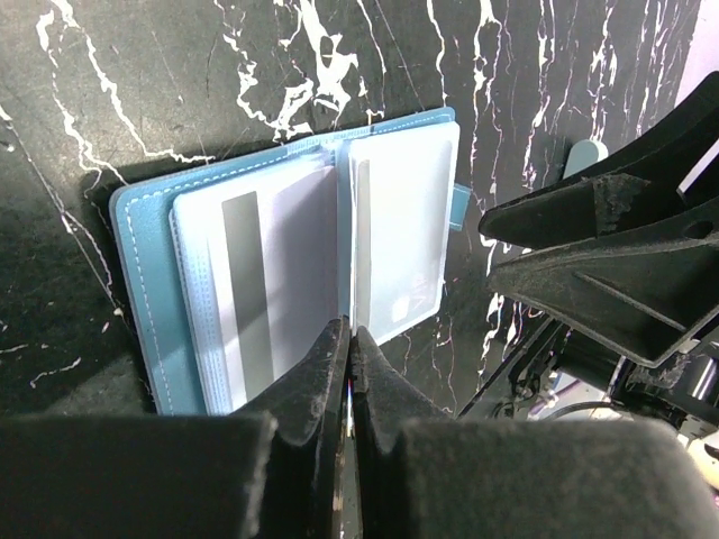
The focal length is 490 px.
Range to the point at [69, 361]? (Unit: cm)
Somewhere near 13.3 centimeters.

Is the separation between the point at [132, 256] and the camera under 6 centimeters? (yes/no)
no

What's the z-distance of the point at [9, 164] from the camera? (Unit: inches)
Close to 4.2 inches.

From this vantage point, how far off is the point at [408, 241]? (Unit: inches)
Looks like 8.4 inches.

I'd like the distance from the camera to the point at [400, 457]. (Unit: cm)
3.4 centimeters.

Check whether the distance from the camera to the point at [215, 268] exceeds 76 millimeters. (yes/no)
yes

